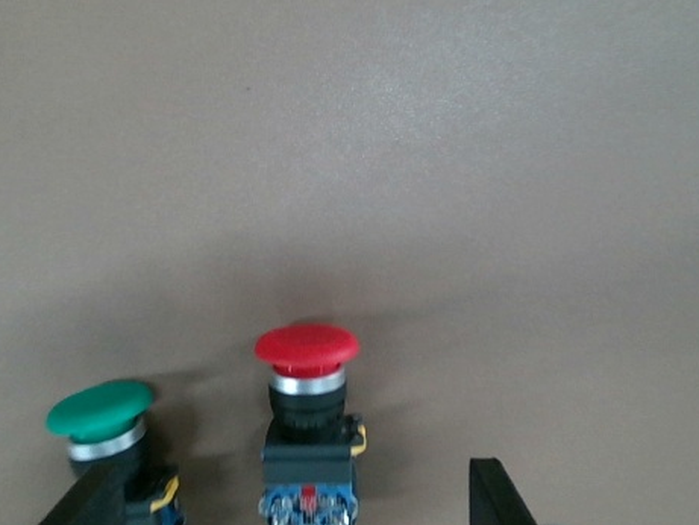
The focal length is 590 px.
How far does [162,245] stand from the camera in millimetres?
232

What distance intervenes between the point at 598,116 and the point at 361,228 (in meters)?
0.102

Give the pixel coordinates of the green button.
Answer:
(105,462)

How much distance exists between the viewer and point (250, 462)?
9.62 inches

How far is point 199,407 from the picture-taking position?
241 millimetres

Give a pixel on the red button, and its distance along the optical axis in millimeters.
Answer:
(307, 430), 218 millimeters

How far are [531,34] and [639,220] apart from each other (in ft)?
0.278

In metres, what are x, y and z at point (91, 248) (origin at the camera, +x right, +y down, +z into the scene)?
(-0.103, -0.006, 0.232)

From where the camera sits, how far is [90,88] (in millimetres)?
224

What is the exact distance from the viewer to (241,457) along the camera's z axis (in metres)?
0.244

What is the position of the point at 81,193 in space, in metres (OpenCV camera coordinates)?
(-0.106, -0.027, 0.229)

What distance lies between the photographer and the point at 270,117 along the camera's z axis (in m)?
0.227

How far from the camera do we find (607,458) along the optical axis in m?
0.245

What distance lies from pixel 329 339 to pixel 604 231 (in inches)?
4.60

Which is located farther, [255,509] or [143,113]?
[255,509]

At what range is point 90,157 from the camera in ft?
0.747
